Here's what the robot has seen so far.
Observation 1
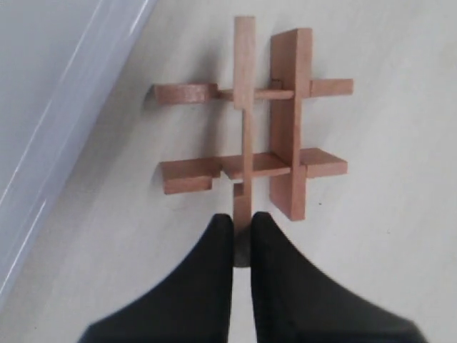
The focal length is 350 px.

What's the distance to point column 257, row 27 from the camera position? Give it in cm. 14.6
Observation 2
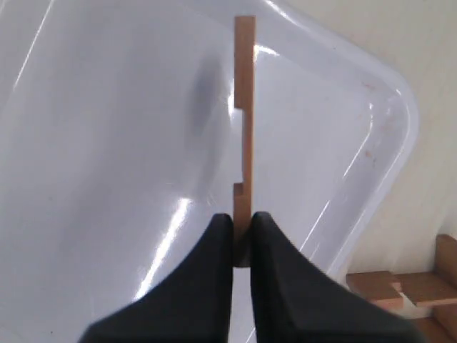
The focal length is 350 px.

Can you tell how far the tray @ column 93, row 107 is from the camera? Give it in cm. 16.2
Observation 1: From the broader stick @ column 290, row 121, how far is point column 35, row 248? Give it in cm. 11.5
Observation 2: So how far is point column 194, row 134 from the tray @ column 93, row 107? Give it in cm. 4.7
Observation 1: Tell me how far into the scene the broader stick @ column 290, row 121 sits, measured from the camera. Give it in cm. 13.7
